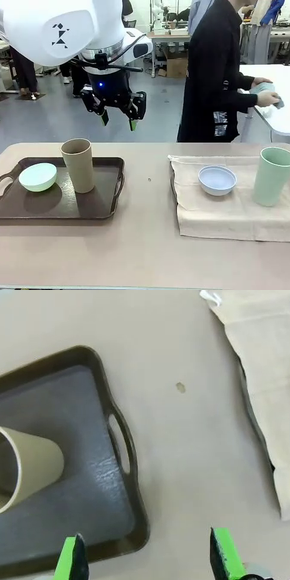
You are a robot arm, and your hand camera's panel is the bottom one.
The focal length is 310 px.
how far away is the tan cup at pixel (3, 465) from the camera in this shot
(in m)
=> 0.420 metres.
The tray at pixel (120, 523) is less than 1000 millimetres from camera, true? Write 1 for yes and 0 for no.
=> 1
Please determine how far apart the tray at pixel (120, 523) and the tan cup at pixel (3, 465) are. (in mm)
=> 188 millimetres.
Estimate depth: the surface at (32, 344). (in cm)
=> 44.2 centimetres.
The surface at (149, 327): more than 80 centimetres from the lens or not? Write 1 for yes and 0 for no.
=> 0
